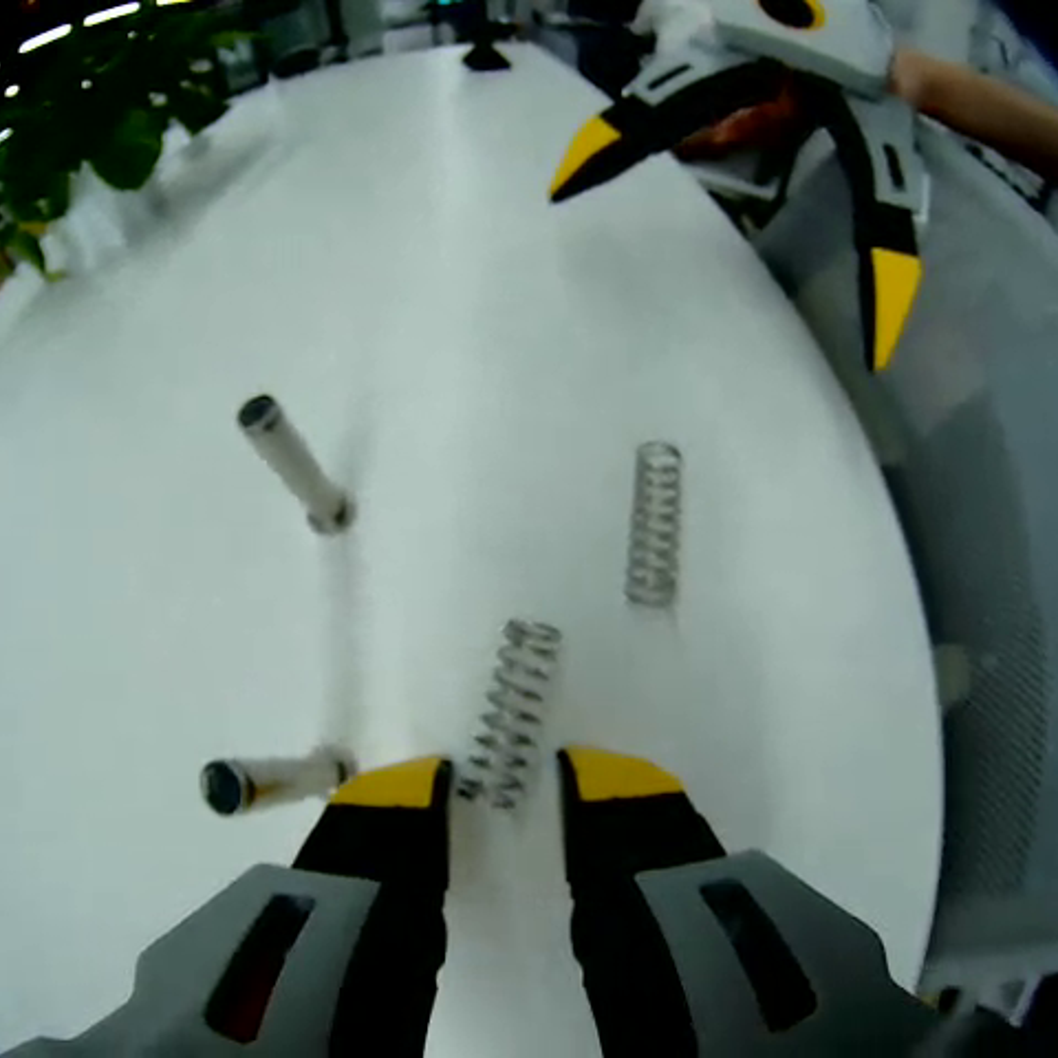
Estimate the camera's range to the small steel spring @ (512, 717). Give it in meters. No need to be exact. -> approximately 0.12 meters
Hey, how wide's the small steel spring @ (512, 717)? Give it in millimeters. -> approximately 15 millimeters
